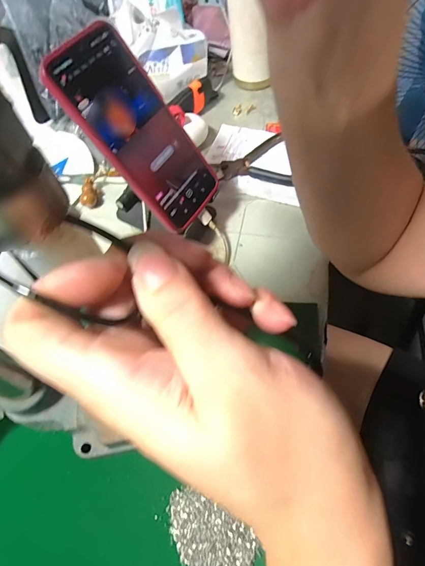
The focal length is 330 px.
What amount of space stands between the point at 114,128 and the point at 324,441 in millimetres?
281

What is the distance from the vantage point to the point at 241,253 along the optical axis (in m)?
0.36

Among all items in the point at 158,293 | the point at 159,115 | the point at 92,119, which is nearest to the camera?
the point at 158,293

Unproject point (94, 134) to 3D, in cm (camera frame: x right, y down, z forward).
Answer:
(-9.6, -12.1, 27.1)

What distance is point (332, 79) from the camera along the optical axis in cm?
14.4

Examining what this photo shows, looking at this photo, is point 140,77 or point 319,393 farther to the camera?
point 140,77

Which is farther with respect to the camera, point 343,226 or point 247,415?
point 343,226

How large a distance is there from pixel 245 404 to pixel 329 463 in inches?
1.12

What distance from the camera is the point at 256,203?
390 millimetres

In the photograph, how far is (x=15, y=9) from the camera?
0.42 metres

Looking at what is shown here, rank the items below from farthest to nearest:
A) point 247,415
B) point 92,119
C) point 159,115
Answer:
point 159,115 → point 92,119 → point 247,415

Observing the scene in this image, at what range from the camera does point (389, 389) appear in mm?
442

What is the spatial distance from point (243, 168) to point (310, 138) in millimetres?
229

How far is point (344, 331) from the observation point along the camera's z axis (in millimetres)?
517

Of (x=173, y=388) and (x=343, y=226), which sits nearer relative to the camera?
(x=173, y=388)

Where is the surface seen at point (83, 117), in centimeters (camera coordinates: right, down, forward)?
(-10.2, -13.1, 26.1)

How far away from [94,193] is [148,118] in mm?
146

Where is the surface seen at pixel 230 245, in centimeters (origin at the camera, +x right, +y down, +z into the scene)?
(1.9, -4.2, 36.6)

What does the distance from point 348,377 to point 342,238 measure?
10.62 inches

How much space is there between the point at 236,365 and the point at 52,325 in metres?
0.06

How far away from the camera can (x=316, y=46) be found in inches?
5.16

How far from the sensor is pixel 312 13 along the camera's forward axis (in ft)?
0.40

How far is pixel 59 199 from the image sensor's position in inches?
4.70
